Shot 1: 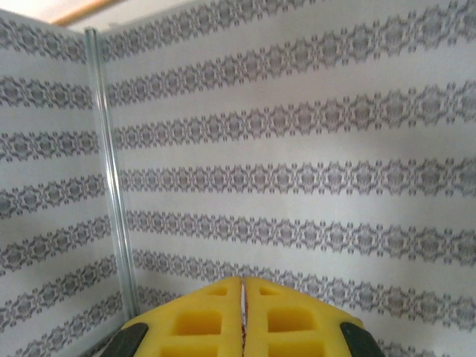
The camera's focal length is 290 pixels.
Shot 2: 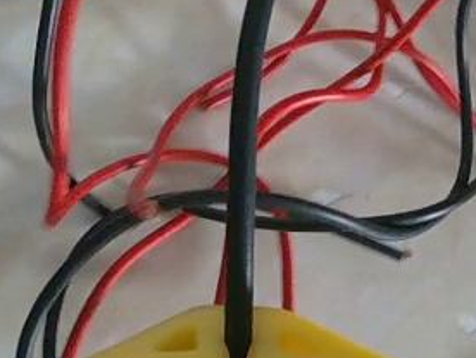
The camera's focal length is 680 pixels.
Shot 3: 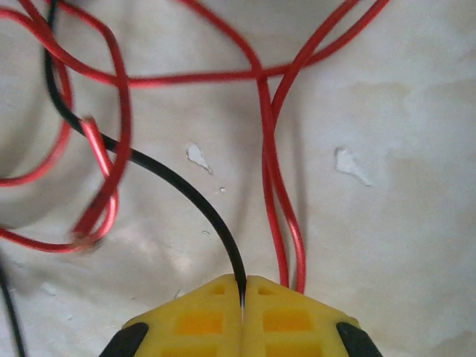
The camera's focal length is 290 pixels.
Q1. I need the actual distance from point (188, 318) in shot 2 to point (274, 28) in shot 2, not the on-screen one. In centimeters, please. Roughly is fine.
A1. About 15 cm.

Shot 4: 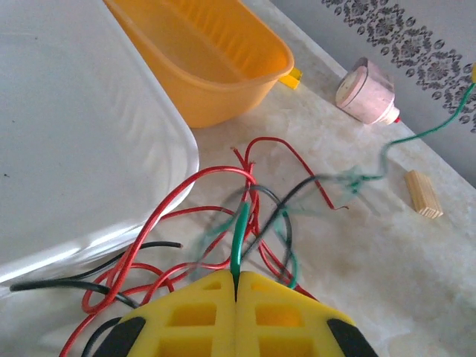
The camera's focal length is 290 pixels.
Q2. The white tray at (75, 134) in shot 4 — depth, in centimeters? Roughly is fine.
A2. About 23 cm.

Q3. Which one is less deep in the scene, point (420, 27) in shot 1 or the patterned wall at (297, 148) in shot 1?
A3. Point (420, 27) in shot 1.

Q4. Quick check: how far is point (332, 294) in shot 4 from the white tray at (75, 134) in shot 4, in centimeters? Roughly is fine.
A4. About 24 cm.

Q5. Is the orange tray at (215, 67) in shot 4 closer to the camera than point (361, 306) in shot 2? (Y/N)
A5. N.

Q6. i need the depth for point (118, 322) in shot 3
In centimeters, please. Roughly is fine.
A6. About 11 cm.

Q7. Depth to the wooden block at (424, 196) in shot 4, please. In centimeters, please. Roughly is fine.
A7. About 36 cm.

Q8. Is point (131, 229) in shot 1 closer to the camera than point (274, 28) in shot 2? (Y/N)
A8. N.

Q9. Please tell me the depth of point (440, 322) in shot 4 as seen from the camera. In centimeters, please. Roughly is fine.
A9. About 27 cm.

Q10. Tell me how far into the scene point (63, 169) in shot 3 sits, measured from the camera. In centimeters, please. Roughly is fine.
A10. About 11 cm.

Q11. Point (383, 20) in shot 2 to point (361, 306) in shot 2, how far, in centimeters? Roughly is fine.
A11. About 9 cm.

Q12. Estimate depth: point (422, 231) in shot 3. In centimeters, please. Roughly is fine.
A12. About 10 cm.

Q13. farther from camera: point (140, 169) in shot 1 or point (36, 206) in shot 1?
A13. Point (140, 169) in shot 1.

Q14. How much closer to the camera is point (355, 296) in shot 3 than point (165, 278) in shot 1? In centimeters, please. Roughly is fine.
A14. 83 cm.

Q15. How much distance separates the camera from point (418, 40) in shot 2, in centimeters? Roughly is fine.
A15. About 24 cm.

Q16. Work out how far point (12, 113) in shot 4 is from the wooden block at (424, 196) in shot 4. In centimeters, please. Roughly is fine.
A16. About 43 cm.

